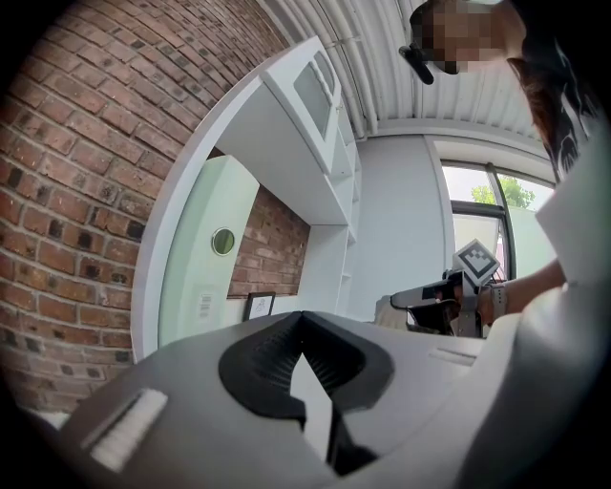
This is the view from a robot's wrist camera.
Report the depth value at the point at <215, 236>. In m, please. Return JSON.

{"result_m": 0.124}

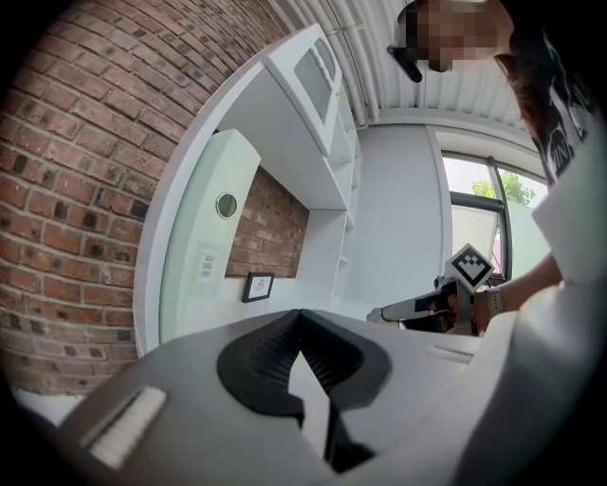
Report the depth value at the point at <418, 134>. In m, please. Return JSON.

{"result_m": 1.153}

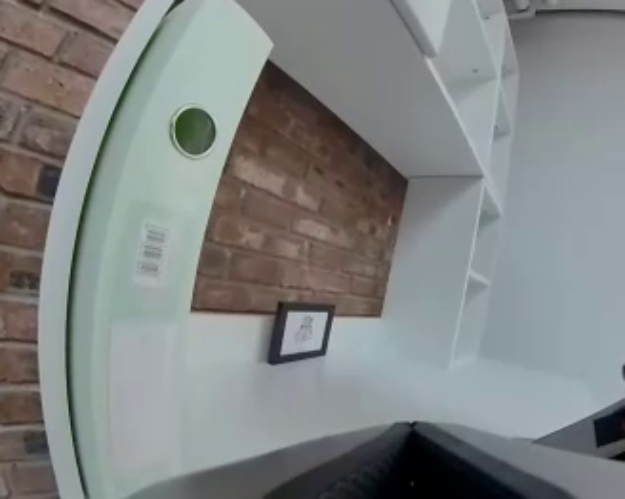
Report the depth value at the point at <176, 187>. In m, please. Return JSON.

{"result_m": 0.161}

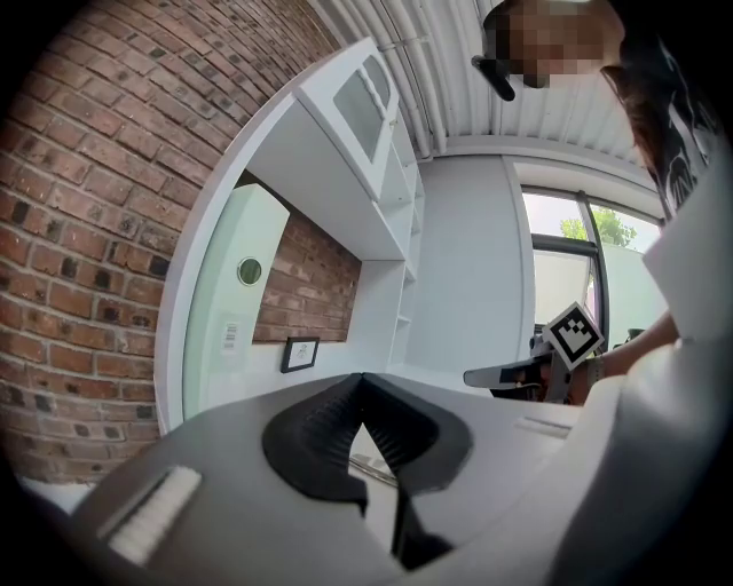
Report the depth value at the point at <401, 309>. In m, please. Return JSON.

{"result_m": 1.007}

